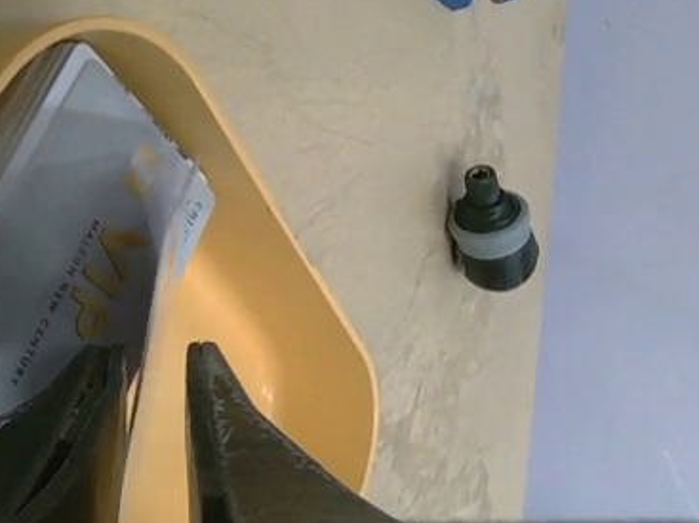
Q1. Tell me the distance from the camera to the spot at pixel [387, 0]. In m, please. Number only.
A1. 0.339

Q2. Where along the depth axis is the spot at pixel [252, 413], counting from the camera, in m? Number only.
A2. 0.106

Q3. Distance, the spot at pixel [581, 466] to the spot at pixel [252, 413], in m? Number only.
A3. 0.538

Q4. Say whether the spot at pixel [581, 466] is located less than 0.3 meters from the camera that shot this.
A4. nope

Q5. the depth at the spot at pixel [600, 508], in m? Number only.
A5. 0.601

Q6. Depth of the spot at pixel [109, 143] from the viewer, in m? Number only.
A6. 0.167

